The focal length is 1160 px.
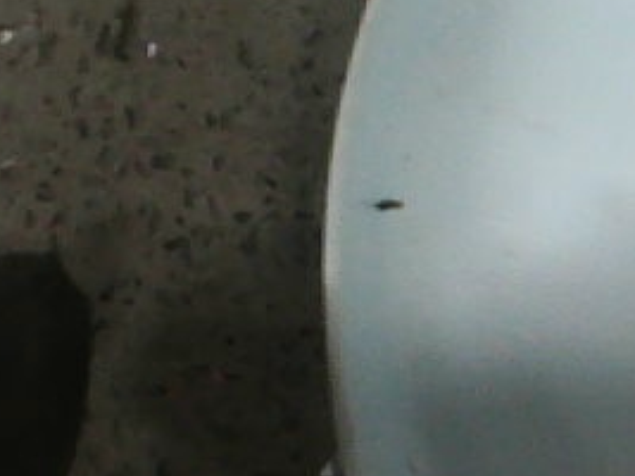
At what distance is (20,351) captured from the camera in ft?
0.345

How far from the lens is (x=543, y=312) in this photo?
0.481ft

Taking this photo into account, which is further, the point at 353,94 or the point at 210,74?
the point at 210,74

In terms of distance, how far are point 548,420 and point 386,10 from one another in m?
0.054

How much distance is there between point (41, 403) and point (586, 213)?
0.073 meters

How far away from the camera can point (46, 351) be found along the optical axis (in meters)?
0.110

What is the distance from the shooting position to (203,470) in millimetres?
144

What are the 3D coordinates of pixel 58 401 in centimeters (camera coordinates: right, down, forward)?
(-2.4, 1.5, 11.4)

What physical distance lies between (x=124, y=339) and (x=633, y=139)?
0.227 feet

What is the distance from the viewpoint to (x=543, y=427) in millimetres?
144

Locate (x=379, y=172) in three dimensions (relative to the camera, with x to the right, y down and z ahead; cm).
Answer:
(0.7, -0.7, 13.4)

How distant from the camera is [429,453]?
137 mm

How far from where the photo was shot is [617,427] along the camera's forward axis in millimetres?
146

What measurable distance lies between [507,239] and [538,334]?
0.012 meters

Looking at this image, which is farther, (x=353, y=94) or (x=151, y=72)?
(x=151, y=72)

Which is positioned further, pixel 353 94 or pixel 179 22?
pixel 179 22

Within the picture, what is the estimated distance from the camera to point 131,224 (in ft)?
0.485

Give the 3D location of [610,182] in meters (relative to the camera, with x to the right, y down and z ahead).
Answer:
(0.038, -0.007, 0.150)

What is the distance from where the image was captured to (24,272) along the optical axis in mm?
112

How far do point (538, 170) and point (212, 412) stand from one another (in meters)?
0.050
